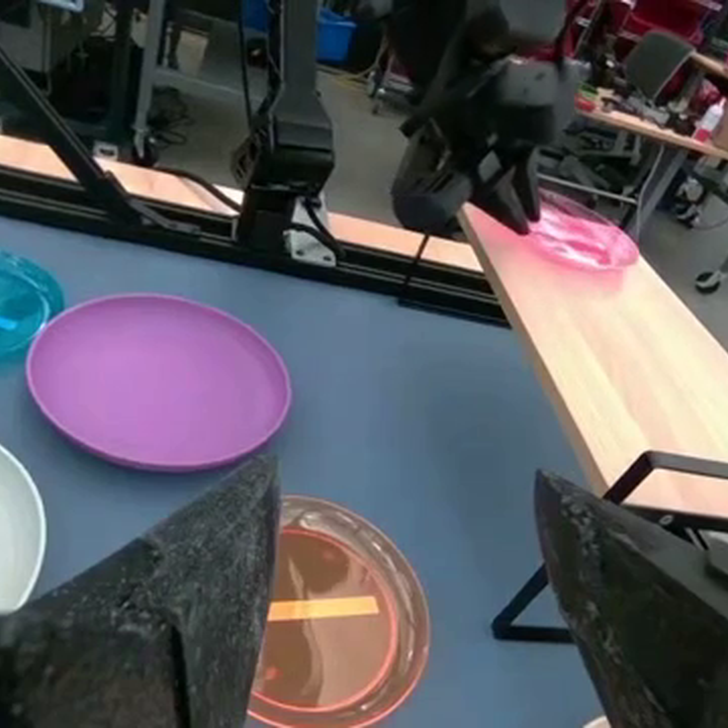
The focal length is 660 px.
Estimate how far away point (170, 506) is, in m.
0.428
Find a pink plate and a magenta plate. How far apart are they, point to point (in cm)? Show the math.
Pink plate: pixel (577, 235), depth: about 60.3 cm
Magenta plate: pixel (158, 381), depth: about 50.9 cm
Difference in the image plane: about 38.2 cm
Depth difference = 60.3 - 50.9 = 9.4 cm
Straight-line distance = sqrt(difference in the image plane^2 + depth difference^2) = sqrt(38.2^2 + 9.4^2) = 39.3 cm
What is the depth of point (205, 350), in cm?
54.9
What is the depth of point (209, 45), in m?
3.004
